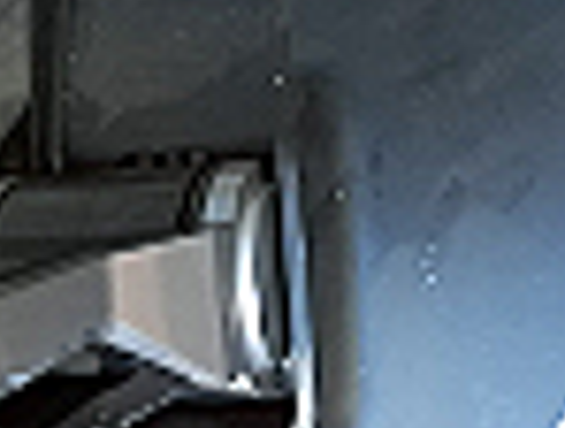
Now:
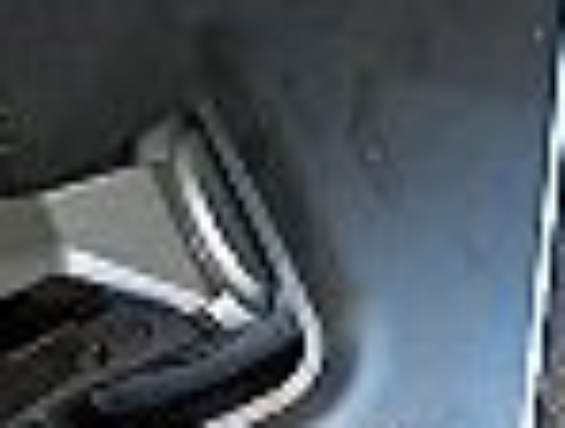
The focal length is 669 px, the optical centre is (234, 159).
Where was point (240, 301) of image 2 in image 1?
[251, 379]
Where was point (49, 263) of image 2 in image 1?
[92, 333]
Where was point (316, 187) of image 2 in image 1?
[363, 276]
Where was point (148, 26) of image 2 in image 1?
[255, 35]
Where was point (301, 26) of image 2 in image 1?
[411, 112]
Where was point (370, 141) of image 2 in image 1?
[430, 256]
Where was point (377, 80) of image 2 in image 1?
[466, 200]
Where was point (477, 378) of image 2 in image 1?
out of view
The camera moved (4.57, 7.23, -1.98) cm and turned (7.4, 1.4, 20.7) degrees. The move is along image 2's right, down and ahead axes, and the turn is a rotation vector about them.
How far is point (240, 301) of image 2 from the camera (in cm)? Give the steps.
Match in image 1: (251, 379)
Lens distortion: small
Corrected for the turn = (251, 379) rotated by (-7.4, -1.4, -20.7) degrees = (332, 458)
Shift in y = 458 - 301 = 157 px
Pixels from centre = 458 - 159 = 299 px
Depth = (focal length × move down - pixels from centre × move ahead) / shift = (669 × 7.23 - 299 × (-1.98)) / 157 = (4836.87 - (-592.02)) / 157 = 5428.89 / 157 = 34.6 cm
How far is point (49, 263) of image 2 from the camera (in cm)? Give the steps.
Match in image 1: (92, 333)
Lens distortion: small
Corrected for the turn = (92, 333) rotated by (-7.4, -1.4, -20.7) degrees = (158, 473)
Shift in y = 473 - 263 = 210 px
Pixels from centre = 473 - 159 = 314 px
Depth = (focal length × move down - pixels from centre × move ahead) / shift = (669 × 7.23 - 314 × (-1.98)) / 210 = (4836.87 - (-621.72)) / 210 = 5458.59 / 210 = 26.0 cm
